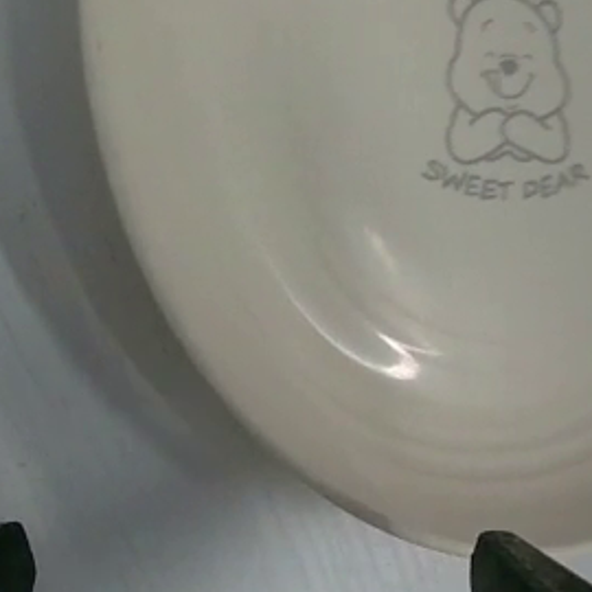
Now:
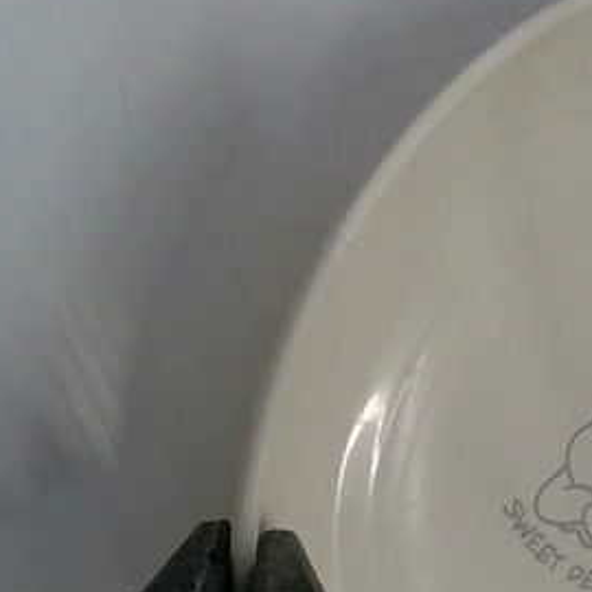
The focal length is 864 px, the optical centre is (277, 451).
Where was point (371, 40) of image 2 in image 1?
out of view
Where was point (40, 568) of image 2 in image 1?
[97, 357]
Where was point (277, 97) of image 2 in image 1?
out of view
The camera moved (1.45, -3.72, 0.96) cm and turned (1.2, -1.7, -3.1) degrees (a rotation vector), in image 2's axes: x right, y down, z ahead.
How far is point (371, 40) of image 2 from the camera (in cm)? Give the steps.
In image 1: out of view, so can't triangulate
Estimated depth ≈ 16.6 cm
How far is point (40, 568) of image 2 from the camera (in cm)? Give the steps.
In image 1: (97, 357)
Lens distortion: small
Without the rotation = (97, 357) rotated by (-1.2, 1.7, 3.1) degrees = (129, 367)
Shift in y = 367 − 568 = -201 px
Pixels from centre = 367 − 451 = -84 px
Depth = (focal length × move down − pixels from centre × move ahead) ÷ shift = (864 × (-3.72) − (-84) × 0.96) ÷ (-201) = (-3214.08 − (-80.64)) ÷ (-201) = -3133.44 ÷ (-201) = 15.6 cm
